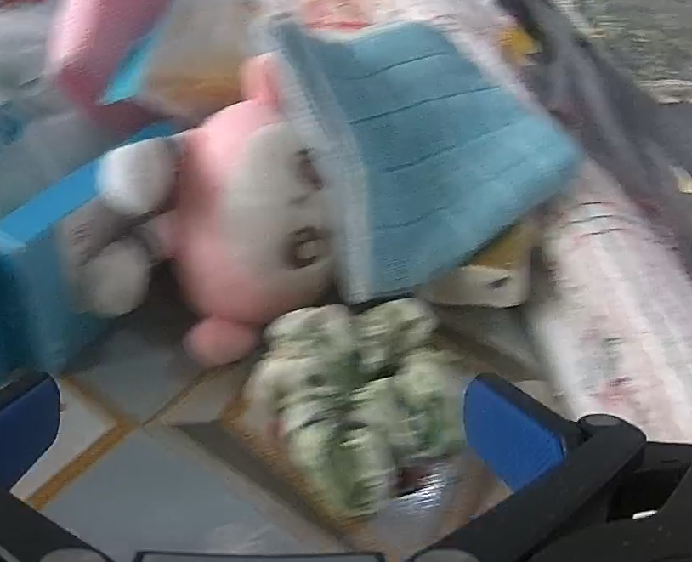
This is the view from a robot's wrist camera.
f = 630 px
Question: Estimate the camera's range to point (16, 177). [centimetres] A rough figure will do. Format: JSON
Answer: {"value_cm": 24}

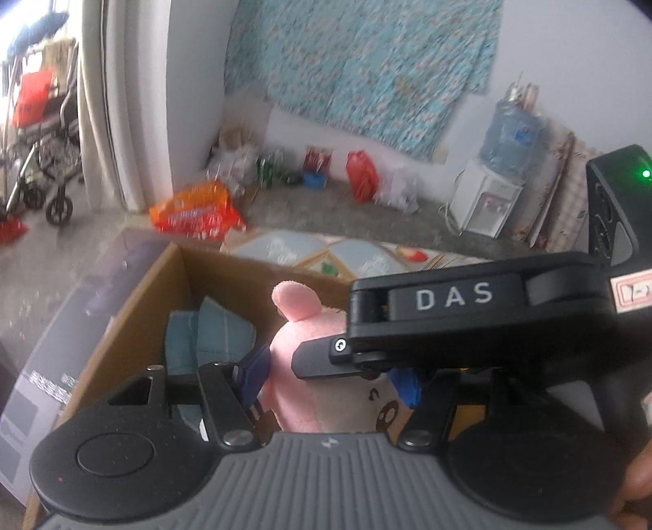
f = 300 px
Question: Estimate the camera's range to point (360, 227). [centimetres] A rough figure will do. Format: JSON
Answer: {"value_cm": 141}

